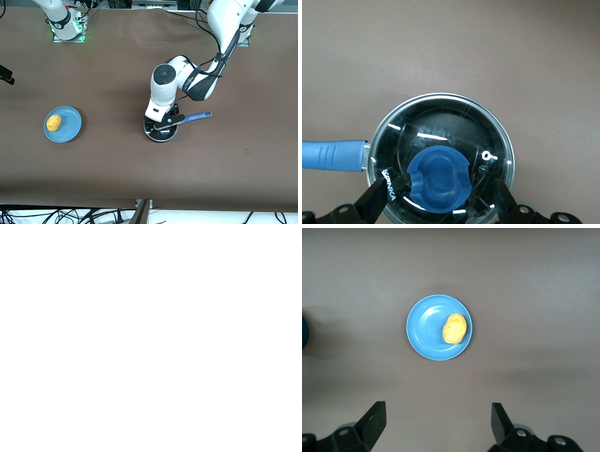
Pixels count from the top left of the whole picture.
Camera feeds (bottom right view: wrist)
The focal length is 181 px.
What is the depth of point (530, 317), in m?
0.549
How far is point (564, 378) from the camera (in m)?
0.570
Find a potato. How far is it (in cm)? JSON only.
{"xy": [455, 327], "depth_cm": 51.6}
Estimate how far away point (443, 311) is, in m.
0.557
